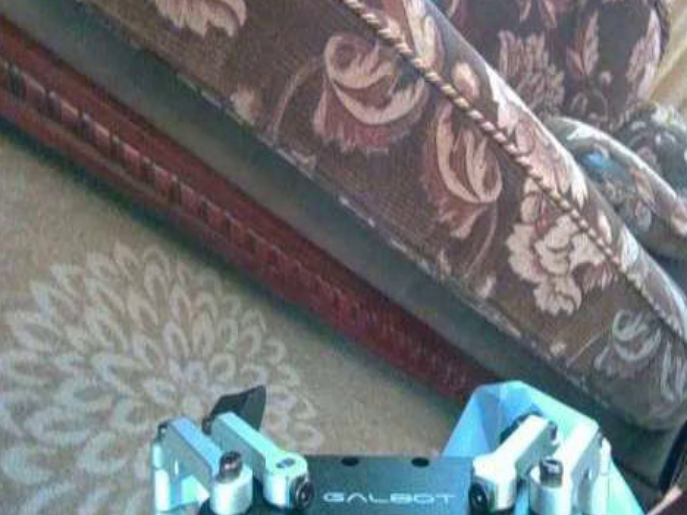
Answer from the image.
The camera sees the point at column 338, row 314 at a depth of 30.7 inches.
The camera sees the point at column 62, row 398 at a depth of 20.7 inches.
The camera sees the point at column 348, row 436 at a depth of 31.7 inches.
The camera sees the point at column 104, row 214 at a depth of 27.7 inches.
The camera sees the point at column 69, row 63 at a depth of 22.7 inches.
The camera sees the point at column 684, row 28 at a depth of 92.1 inches.
